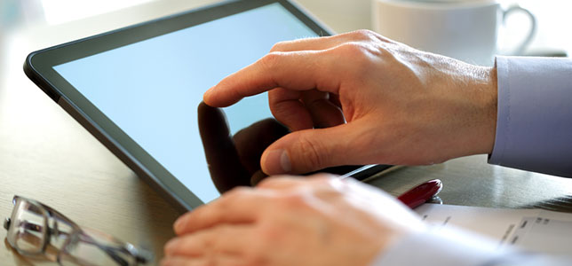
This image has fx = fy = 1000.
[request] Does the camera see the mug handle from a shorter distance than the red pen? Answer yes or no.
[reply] No.
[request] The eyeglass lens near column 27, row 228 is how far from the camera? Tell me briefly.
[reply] Close to 0.642 metres.
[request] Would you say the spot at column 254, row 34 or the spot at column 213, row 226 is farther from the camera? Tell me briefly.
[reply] The spot at column 254, row 34 lies farther out.
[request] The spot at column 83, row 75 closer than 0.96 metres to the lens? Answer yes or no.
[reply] Yes.
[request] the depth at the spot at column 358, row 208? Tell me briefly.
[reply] The depth is 0.514 metres.
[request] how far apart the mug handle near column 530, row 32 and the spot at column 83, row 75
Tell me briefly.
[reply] roughly 0.431 metres
